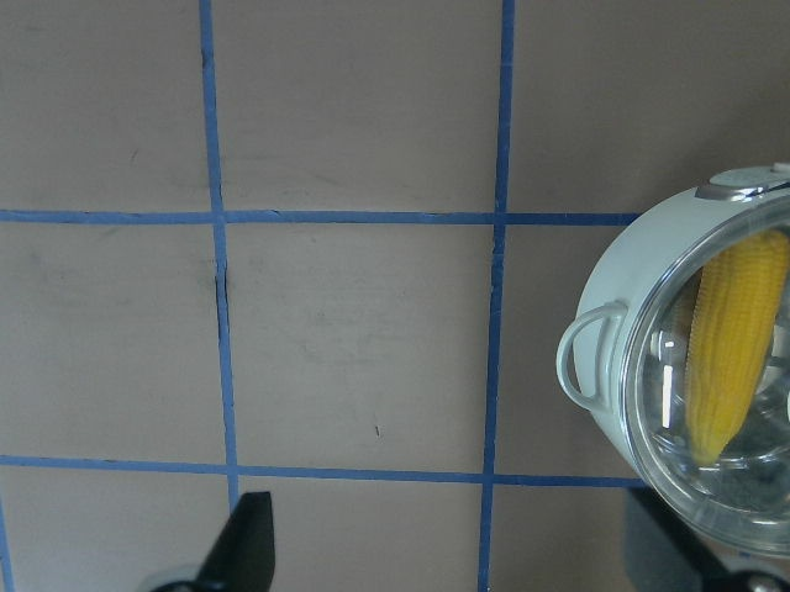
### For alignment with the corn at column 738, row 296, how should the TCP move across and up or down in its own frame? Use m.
Go 0.220 m right and 0.034 m up.

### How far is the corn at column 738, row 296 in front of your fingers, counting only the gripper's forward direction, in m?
I'd say 0.234 m.

